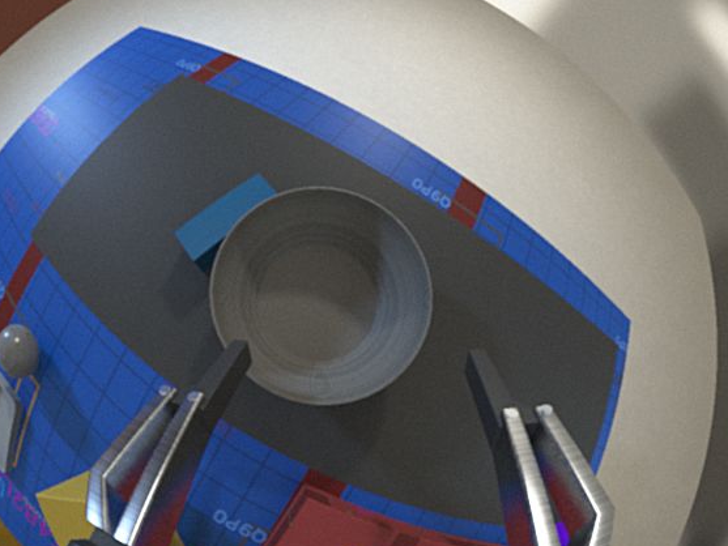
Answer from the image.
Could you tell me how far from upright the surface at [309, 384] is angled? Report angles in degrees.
Approximately 30°.
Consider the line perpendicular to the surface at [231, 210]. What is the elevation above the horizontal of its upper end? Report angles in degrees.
Approximately 90°.
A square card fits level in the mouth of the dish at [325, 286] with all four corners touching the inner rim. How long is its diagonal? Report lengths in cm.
Approximately 13.2 cm.
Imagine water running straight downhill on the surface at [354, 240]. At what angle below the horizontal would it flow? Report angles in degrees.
Approximately 55°.
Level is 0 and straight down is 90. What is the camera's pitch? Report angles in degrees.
Approximately 68°.
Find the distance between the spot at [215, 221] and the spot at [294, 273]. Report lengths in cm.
Approximately 6.8 cm.
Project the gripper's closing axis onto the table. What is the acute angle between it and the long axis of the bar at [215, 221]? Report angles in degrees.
Approximately 47°.
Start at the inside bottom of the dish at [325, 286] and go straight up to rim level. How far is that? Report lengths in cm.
Approximately 4.1 cm.
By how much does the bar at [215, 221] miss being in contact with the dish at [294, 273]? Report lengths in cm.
Approximately 1.2 cm.
